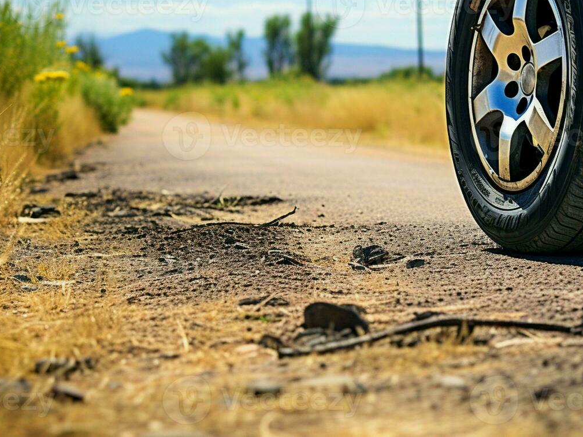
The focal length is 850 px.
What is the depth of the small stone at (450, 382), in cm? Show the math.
Opposite edges: (436, 380), (467, 383)
Actual size ≈ 8.9 cm
Size in pixels = √((467 − 436)² + (383 − 380)²) = 31 px
Distance from the camera = focal length × actual size / size in pixels = 850 × 8.9 / 31 = 244.0 cm
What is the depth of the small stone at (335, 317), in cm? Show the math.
Opposite edges: (303, 317), (368, 322)
Actual size ≈ 22.6 cm
Size in pixels = √((368 − 303)² + (322 − 317)²) = 65 px
Distance from the camera = focal length × actual size / size in pixels = 850 × 22.6 / 65 = 295.5 cm
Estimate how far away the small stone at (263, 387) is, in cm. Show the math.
Opposite edges: (247, 388), (283, 387)
Actual size ≈ 9.6 cm
Size in pixels = √((283 − 247)² + (388 − 387)²) = 36 px
Distance from the camera = focal length × actual size / size in pixels = 850 × 9.6 / 36 = 226.7 cm
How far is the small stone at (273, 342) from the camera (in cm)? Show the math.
Opposite edges: (259, 338), (286, 345)
Actual size ≈ 9.4 cm
Size in pixels = √((286 − 259)² + (345 − 338)²) = 28 px
Distance from the camera = focal length × actual size / size in pixels = 850 × 9.4 / 28 = 285.4 cm
